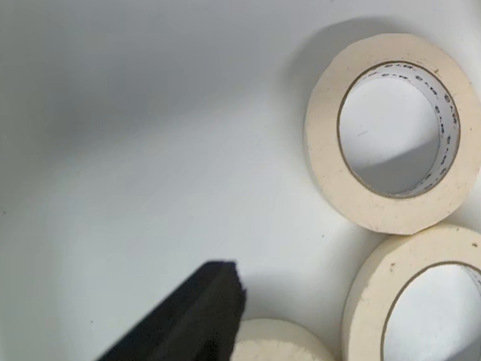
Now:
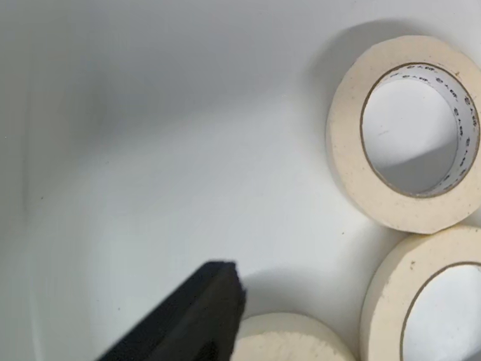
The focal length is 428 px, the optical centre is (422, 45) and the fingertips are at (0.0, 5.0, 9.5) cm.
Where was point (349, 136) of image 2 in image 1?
[326, 138]
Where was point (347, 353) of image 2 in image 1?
[328, 357]
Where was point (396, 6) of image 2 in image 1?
[375, 3]
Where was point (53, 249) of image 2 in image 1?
[19, 265]
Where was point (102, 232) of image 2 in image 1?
[71, 247]
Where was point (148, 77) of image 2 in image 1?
[116, 84]
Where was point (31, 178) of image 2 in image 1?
out of view
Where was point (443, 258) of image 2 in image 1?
[424, 259]
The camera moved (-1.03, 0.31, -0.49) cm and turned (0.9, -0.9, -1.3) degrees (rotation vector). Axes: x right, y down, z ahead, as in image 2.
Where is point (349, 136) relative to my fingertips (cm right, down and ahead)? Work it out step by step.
Same point in image 1: (326, 138)
Lens distortion: small
Without the rotation = (326, 138) rotated by (-0.9, 0.9, 1.3) degrees = (331, 143)
Disparity in x = 331 - 349 = -18 px
Pixels from centre = 331 - 422 = -91 px
Depth = (focal length * move right - pixels from centre * move ahead) / disparity = (428 * (-1.03) - (-91) * (-0.49)) / (-18) = (-440.84 - 44.59) / (-18) = -485.43 / (-18) = 27.0 cm
Right of the camera ≈ -4.6 cm
Down from the camera ≈ 5.4 cm
Offset = (right, down, depth) - fingertips = (-4.6, 5.4, 27.0) - (0.0, 5.0, 9.5) = (-4.6, 0.4, 17.5) cm
Is that point where the fingertips would close? no
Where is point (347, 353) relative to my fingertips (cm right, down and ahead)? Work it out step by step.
Same point in image 1: (328, 357)
Lens distortion: small
Without the rotation = (328, 357) rotated by (-0.9, 0.9, 1.3) degrees = (327, 364)
Disparity in x = 327 - 347 = -20 px
Pixels from centre = 327 - 422 = -95 px
Depth = (focal length * move right - pixels from centre * move ahead) / disparity = (428 * (-1.03) - (-95) * (-0.49)) / (-20) = (-440.84 - 46.55) / (-20) = -487.39 / (-20) = 24.4 cm
Right of the camera ≈ -4.3 cm
Down from the camera ≈ 16.5 cm
Offset = (right, down, depth) - fingertips = (-4.3, 16.5, 24.4) - (0.0, 5.0, 9.5) = (-4.3, 11.5, 14.9) cm
Is that point where the fingertips would close? no
